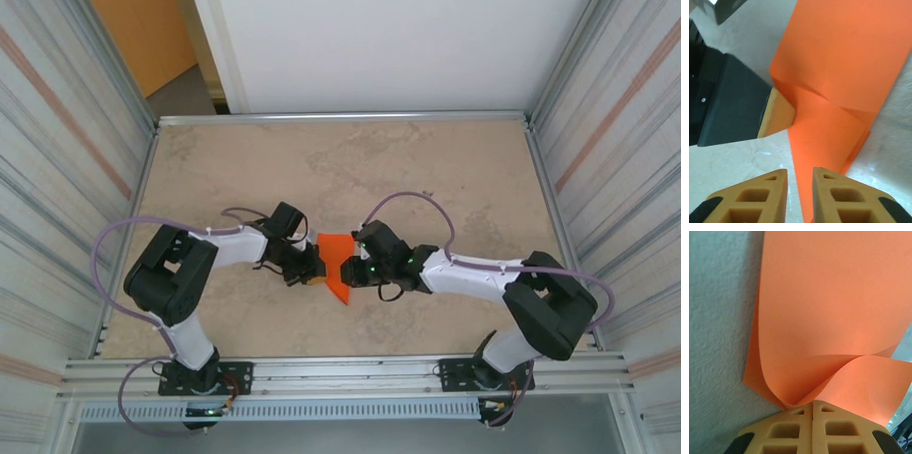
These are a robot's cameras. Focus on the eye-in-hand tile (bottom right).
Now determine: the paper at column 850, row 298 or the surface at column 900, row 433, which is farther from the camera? the surface at column 900, row 433
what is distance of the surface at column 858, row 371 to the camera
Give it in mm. roughly 102 mm
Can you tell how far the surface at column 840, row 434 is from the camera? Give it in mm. roughly 73 mm
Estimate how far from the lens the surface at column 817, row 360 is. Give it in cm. roughly 7.8 cm
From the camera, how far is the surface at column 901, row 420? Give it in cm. roughly 31.5 cm
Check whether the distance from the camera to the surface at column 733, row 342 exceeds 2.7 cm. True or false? true
